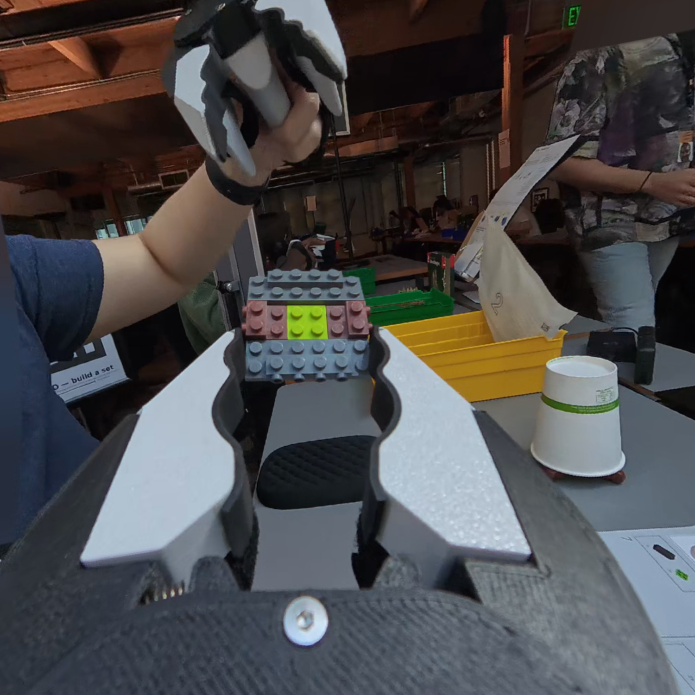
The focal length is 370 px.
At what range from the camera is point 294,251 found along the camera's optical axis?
1.00 meters

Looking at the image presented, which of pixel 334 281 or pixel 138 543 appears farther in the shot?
pixel 334 281

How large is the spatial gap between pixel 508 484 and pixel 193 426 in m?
0.07

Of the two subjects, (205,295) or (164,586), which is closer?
(164,586)

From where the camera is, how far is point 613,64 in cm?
131.5

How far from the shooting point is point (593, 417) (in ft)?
1.34

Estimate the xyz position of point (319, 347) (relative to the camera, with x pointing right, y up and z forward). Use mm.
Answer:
(-12, 0, 143)

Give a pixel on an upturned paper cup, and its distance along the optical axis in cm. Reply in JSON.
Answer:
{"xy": [577, 417], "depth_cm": 41.5}

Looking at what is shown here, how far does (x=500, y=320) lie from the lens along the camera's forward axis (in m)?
0.71

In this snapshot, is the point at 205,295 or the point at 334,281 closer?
the point at 334,281

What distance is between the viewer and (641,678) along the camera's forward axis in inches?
1.99

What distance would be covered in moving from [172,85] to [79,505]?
236 mm

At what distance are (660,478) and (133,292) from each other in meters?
0.62

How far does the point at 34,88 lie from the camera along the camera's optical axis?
4.23 metres

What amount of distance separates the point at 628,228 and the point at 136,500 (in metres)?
1.73

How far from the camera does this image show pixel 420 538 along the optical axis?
0.07m

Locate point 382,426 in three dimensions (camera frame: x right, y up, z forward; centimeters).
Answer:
(0.9, -2.3, 10.9)

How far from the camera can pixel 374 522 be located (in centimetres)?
7.7

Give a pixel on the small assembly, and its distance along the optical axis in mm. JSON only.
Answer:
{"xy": [306, 330], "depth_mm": 149}
